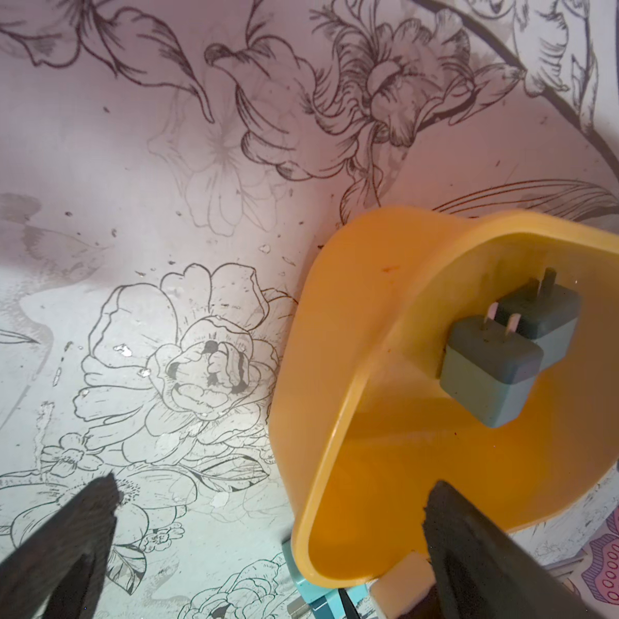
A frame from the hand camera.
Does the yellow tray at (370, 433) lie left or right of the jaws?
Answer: Right, I think.
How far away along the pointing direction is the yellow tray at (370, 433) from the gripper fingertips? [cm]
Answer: It's 10.5 centimetres.
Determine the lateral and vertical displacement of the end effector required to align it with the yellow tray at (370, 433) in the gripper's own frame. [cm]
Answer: Move 6.3 centimetres right and 8.4 centimetres down.
